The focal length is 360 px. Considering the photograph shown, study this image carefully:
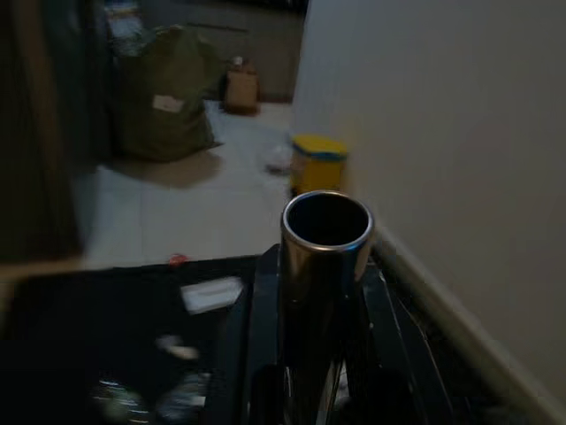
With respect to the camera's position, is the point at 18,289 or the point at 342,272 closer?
the point at 342,272

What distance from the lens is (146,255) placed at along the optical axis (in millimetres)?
1021

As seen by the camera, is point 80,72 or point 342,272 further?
point 80,72

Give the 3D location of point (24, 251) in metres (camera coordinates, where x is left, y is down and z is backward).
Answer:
(0.657, 0.102, -0.898)

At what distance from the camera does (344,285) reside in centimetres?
7.2

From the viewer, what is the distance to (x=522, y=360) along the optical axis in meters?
0.794

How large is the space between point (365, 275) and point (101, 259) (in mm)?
1042

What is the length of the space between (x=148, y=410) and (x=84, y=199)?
0.597m

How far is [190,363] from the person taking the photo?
2.505 ft

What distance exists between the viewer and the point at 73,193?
86.8 cm

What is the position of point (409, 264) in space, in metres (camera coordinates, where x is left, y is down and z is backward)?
(-0.381, 0.161, -1.091)

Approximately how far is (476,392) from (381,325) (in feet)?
3.099

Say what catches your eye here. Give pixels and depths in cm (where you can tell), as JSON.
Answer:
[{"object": "plain wall", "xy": [441, 159]}, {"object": "broom pole", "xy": [324, 265], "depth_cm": 7.0}, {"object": "green bag", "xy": [163, 112]}, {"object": "yellow bin", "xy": [318, 163], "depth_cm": 129.5}]

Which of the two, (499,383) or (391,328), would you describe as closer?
(391,328)

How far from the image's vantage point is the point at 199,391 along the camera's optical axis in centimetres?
71.0

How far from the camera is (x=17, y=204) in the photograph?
2.750 ft

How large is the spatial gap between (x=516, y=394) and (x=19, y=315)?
1.121m

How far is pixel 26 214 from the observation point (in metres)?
0.855
